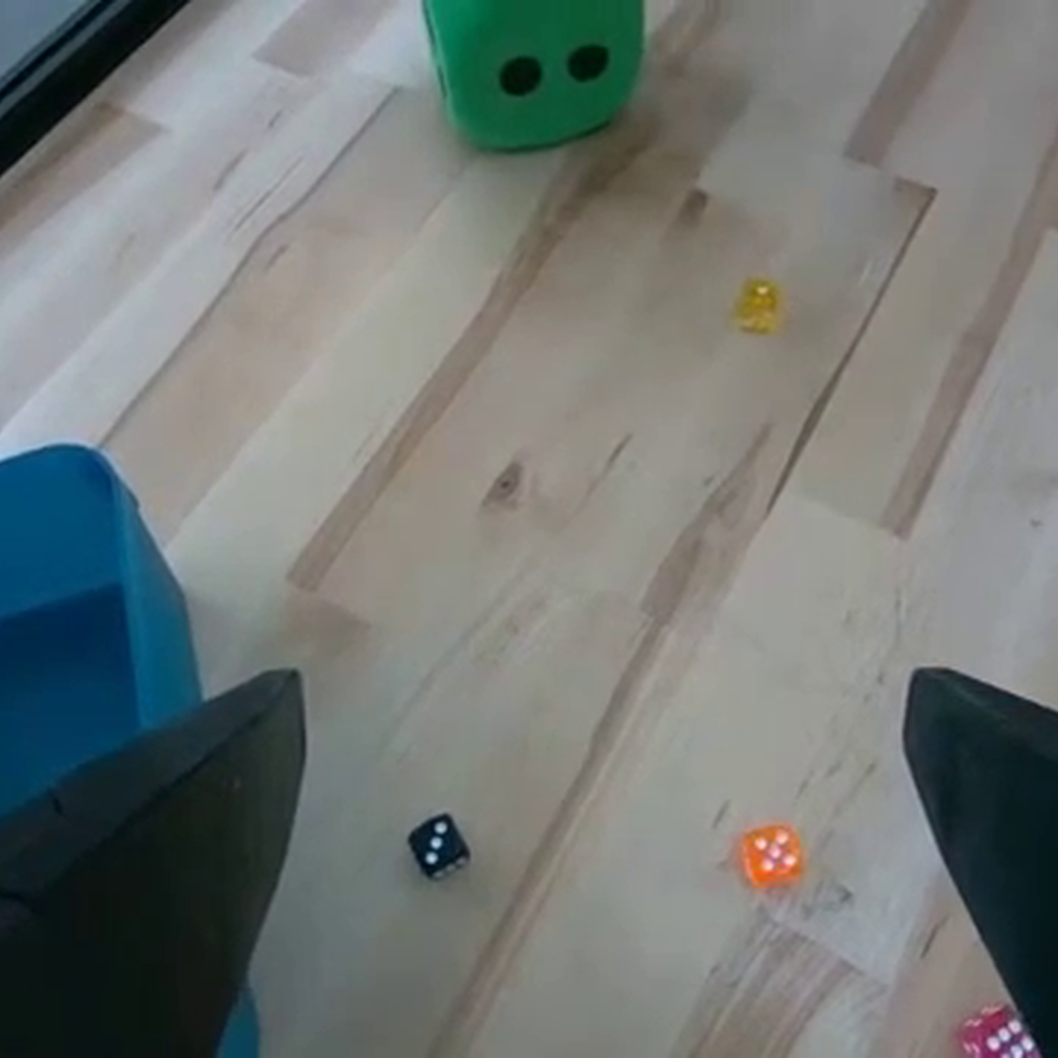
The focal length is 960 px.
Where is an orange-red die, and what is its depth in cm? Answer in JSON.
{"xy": [768, 847], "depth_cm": 26.6}
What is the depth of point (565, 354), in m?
0.354
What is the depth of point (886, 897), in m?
0.264
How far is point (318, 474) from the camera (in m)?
0.337
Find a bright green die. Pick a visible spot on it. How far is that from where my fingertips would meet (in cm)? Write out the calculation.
Where the fingertips would meet: pixel (614, 703), depth ≈ 11.0 cm
Bright green die: pixel (539, 57), depth ≈ 36.5 cm
Ahead = object depth - fingertip depth = 36.5 - 11.0 = 25.5 cm
Right of the fingertips ≈ -0.5 cm
Down from the fingertips ≈ -20.4 cm
Distance = √(ahead² + right² + down²) = √(25.5² + (-0.5)² + (-20.4)²) = 32.7 cm
